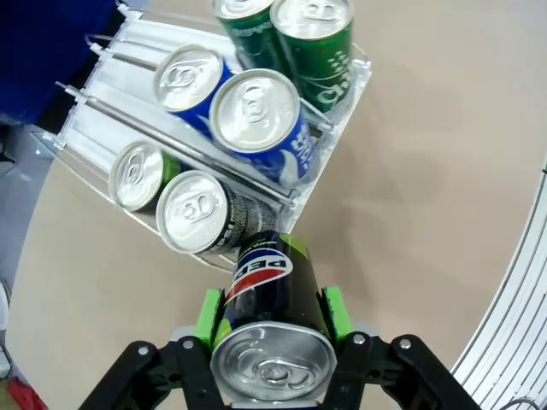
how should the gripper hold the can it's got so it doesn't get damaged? grip it firmly enough not to slip, but gently enough that the thin metal sides don't dent.
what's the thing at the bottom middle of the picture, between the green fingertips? it's a black pepsi can with some lime green on it.
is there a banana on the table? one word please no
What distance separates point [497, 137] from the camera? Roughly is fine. 263 mm
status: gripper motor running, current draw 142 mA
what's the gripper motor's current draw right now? the gripper motor is drawing 142 mA.
